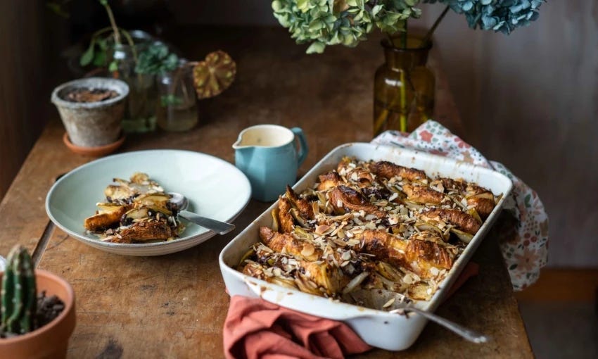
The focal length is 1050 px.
- What's the actual width across the white baking dish at x=352, y=314? Answer in feet. Return JSON.
- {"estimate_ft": 0.7}
- Estimate the camera's range to the pale green plate at x=162, y=168. Answer in feet. Return JSON.
- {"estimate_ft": 4.3}
- How long is the pale green plate at x=162, y=168? Answer in feet. Return JSON.
- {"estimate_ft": 0.8}
- Tell me how wide the glass jar at x=136, y=85 is. Answer in feet. Return JSON.
- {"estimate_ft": 0.2}
- Please estimate the real-world length of the glass jar at x=136, y=85, taking its longest visible dimension. Answer in feet. Return JSON.
- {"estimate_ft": 0.5}
- If I'm looking through this camera, how far away is the glass jar at x=136, y=85? Answer in feet. Return JSON.
- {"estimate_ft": 4.8}
